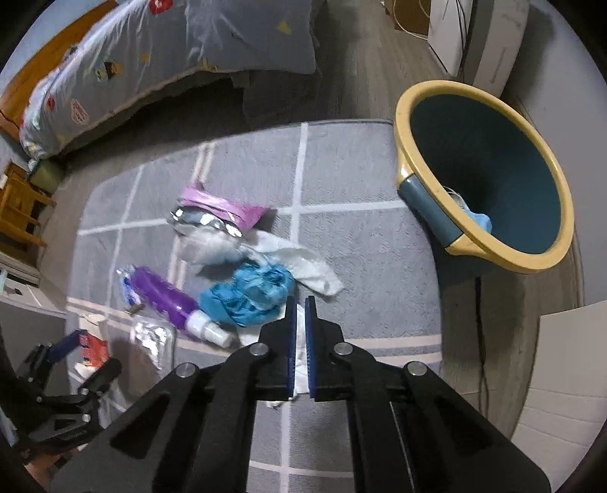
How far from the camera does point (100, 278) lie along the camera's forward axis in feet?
0.77

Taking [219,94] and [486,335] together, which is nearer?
[486,335]

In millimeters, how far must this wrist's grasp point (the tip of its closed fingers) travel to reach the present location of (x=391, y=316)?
82

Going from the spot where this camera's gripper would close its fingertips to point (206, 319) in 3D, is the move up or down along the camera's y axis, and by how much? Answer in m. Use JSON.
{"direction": "down", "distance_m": 0.022}

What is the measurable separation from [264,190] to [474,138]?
0.33 meters

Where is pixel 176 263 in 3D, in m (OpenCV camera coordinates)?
(-0.131, 0.016, 0.221)

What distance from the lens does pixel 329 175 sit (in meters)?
0.22

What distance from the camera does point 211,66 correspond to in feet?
1.23

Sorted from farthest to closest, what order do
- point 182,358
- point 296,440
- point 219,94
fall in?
1. point 219,94
2. point 182,358
3. point 296,440

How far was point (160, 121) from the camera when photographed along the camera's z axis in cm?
69.8

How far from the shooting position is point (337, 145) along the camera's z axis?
227 millimetres

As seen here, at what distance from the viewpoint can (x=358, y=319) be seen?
0.17 m

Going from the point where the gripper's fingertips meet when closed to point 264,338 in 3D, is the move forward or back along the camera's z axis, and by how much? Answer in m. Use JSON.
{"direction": "back", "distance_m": 0.041}

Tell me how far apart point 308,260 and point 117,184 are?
34.0cm

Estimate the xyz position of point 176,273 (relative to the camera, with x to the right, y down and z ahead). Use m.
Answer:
(-0.129, 0.027, 0.217)

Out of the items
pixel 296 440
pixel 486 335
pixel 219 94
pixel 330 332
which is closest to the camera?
pixel 330 332

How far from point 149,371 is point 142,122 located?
40.40 inches

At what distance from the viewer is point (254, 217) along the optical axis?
0.648ft

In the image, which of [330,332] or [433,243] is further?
[433,243]

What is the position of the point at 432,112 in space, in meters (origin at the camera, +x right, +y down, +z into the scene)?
(0.172, -0.178, 0.231)

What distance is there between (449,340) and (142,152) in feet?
3.42

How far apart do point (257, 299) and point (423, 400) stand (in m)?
0.13

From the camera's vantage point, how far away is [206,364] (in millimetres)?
181

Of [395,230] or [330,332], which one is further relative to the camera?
[395,230]

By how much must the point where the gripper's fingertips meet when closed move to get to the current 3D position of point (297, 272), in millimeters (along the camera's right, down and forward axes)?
(-3, -18, 55)

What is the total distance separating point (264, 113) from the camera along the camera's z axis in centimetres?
57.1

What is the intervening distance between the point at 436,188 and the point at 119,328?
0.36 metres
